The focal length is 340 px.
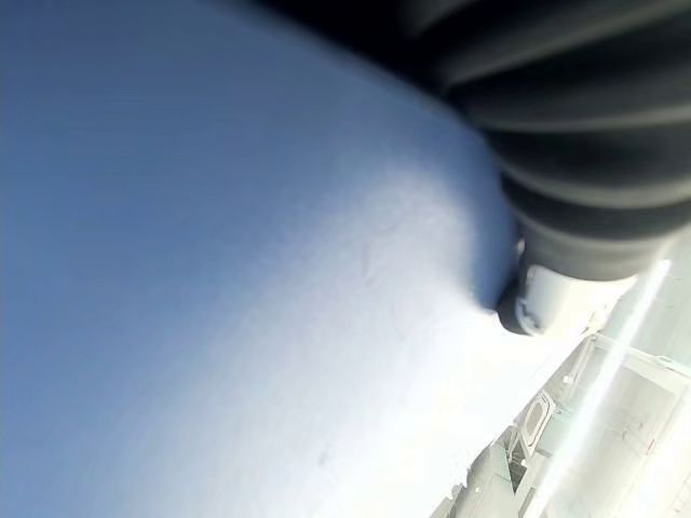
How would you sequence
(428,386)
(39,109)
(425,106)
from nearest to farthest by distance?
1. (39,109)
2. (425,106)
3. (428,386)

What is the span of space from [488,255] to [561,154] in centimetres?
3.1

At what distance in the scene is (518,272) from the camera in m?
0.097

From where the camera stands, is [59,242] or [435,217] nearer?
[59,242]

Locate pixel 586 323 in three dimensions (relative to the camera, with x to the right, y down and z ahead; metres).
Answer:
(0.063, 0.012, 0.091)

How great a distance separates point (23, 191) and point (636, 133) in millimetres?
82

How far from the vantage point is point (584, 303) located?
0.086 metres

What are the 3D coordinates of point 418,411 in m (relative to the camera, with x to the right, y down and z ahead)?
(0.019, 0.038, 0.097)

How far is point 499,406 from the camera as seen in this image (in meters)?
0.129

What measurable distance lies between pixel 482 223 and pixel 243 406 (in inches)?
2.58

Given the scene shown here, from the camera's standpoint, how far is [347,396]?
7.7 centimetres

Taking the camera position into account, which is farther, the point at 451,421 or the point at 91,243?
the point at 451,421

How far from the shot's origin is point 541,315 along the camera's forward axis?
91 millimetres

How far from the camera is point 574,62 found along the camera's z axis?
4.9 cm

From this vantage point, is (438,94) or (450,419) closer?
(438,94)

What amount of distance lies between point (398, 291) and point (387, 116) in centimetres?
3.5

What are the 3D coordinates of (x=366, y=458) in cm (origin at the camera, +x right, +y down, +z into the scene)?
(0.4, 4.9, 9.2)

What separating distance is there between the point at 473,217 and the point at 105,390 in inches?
2.98

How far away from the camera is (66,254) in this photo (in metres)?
0.039

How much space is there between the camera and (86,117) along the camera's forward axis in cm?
3.6

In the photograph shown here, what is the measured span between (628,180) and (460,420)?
0.087 meters

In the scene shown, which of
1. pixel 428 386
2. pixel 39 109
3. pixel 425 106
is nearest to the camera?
pixel 39 109

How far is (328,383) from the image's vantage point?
0.072 metres
